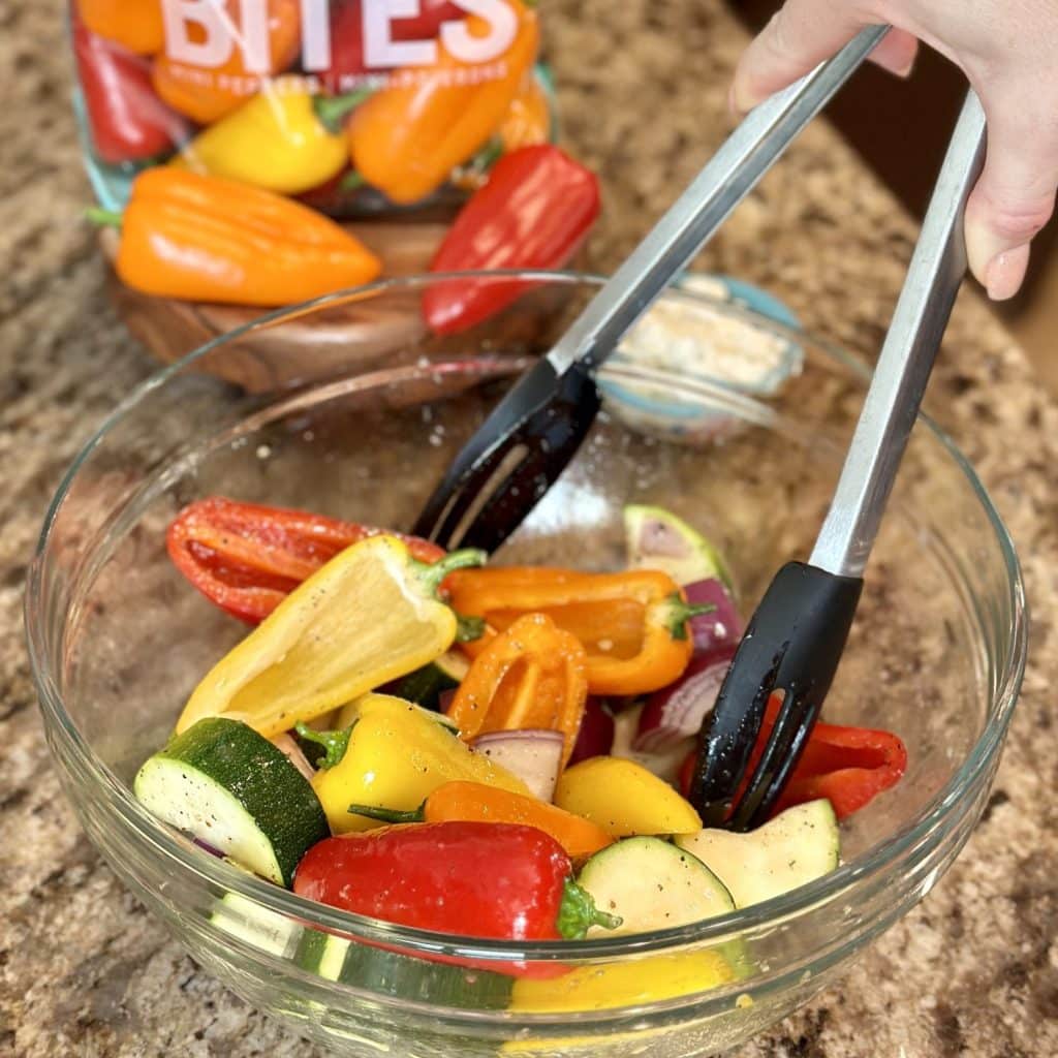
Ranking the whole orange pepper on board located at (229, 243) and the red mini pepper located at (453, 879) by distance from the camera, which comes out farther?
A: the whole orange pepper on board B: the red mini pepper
A
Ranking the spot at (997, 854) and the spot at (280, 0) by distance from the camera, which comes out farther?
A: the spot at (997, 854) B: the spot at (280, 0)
B
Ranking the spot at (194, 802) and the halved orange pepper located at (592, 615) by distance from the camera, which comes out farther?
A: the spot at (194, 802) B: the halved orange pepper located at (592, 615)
B
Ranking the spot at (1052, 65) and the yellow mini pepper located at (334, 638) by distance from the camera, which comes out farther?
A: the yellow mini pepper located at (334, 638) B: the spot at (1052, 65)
A
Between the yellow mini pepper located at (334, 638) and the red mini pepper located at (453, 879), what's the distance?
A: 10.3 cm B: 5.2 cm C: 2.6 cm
A
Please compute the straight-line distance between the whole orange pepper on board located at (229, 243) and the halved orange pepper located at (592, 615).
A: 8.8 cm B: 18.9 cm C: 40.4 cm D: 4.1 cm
B
